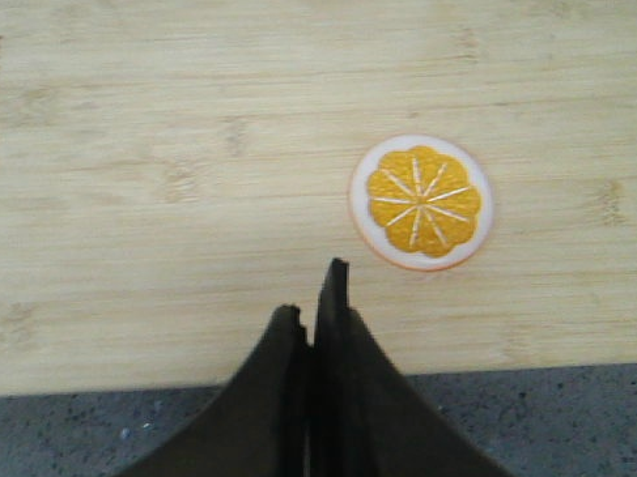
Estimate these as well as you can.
**Please report the distance between the lens and the point at (45, 201). Answer in mm. Number only.**
264

**How far is the point at (305, 199) from the point at (509, 130) (mm)? Number only.**
93

**I'm wondering how far the point at (487, 233) is from the point at (598, 192). Answer in mm. Number only.**
52

**Looking at this photo, what's the depth of the point at (305, 199) (mm)? Number only.**
265

**what is distance of the point at (509, 130) to the camera
Answer in mm. Number only.**
273

**Is the point at (598, 192) more distant from the camera than 500 millimeters? (yes/no)**
no

**Looking at this photo, what's the depth of the point at (580, 375) (mm)? Number only.**
264

